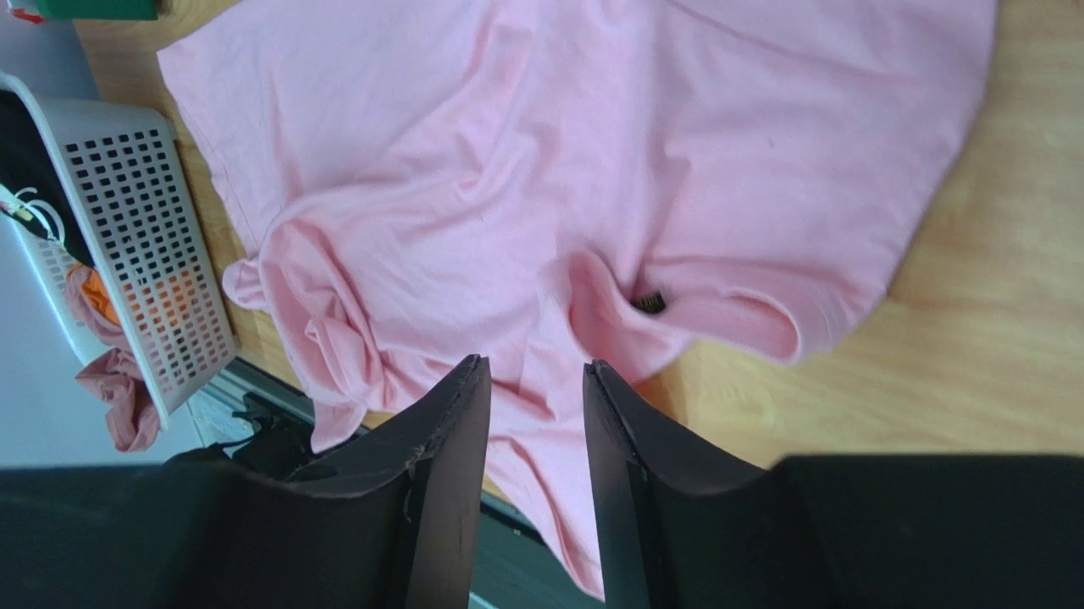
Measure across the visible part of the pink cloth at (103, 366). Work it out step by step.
True size ≈ 20.2 cm
Edge pixels: (67, 279), (139, 451)
Apparent size = √((139 - 67)² + (451 - 279)²) = 186 px
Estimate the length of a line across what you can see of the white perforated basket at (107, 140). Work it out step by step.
True size ≈ 10.4 cm
Edge pixels: (88, 247), (190, 198)
Apparent size = √((190 - 88)² + (247 - 198)²) = 113 px
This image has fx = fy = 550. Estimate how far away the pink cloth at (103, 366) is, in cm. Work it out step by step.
Distance from the camera = focal length · true size / apparent size = 550 · 20.2 / 186 = 59.7 cm
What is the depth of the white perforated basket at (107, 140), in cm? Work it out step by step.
Distance from the camera = focal length · true size / apparent size = 550 · 10.4 / 113 = 50.6 cm
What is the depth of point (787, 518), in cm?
3.2
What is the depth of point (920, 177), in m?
0.21
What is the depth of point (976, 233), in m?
0.20
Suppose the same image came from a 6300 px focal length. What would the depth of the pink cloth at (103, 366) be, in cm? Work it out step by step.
Distance from the camera = focal length · true size / apparent size = 6300 · 20.2 / 186 = 684.2 cm
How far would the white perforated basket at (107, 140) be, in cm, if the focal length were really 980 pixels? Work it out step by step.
Distance from the camera = focal length · true size / apparent size = 980 · 10.4 / 113 = 90.2 cm
